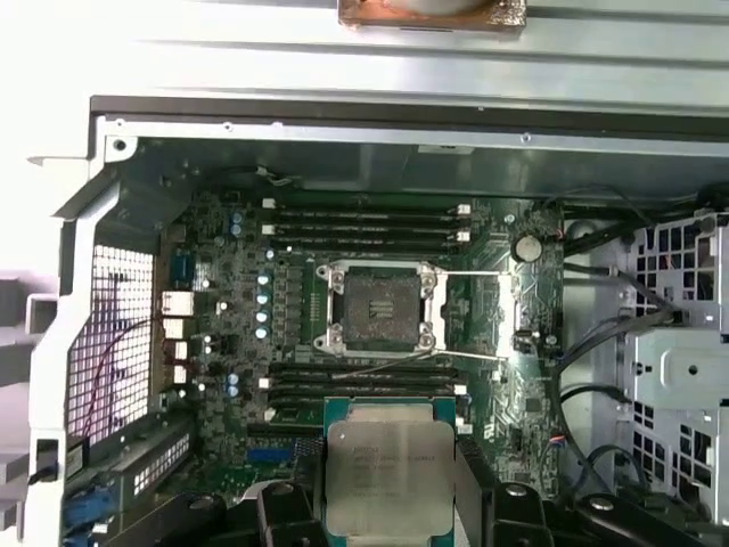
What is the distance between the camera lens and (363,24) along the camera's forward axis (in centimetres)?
38.1

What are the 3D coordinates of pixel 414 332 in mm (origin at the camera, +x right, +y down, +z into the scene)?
(40, 42, 350)

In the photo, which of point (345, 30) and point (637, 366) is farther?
point (345, 30)

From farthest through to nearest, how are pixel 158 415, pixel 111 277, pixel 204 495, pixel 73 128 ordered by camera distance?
1. pixel 158 415
2. pixel 111 277
3. pixel 73 128
4. pixel 204 495

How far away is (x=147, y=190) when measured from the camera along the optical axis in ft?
0.829

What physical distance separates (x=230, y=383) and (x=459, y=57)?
32.7cm

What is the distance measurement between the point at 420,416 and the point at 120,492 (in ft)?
0.615

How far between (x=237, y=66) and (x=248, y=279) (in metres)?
0.183

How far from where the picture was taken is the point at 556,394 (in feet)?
1.138

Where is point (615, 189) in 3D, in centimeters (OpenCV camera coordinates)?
(17.7, -6.2, 31.4)

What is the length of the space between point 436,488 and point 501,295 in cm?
18.6

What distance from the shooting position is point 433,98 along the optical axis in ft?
1.251

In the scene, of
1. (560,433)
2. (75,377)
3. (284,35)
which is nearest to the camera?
(75,377)

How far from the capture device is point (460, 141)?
8.14 inches

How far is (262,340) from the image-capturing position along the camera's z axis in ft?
1.153

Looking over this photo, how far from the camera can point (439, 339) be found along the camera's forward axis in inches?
13.46

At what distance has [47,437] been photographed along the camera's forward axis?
0.661ft

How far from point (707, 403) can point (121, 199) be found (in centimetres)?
35.5

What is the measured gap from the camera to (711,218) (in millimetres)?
285

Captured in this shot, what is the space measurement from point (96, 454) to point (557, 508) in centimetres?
24.4

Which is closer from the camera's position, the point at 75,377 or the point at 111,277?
the point at 75,377

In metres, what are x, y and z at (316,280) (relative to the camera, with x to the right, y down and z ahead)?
(-0.036, 0.002, 0.353)

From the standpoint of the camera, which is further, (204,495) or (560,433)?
(560,433)
